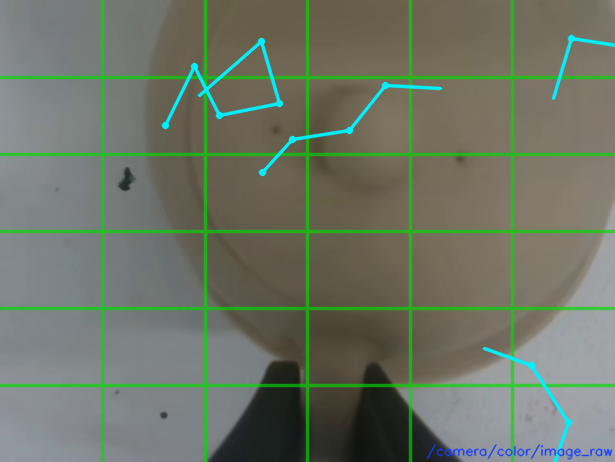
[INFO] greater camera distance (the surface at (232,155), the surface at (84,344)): the surface at (84,344)
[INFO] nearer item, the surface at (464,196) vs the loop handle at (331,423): the loop handle at (331,423)
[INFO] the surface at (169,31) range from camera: 14.1 cm
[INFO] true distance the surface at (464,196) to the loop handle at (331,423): 7.4 cm
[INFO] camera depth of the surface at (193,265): 16.0 cm
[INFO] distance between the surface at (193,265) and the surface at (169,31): 6.0 cm
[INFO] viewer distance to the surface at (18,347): 17.0 cm
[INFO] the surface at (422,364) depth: 17.0 cm
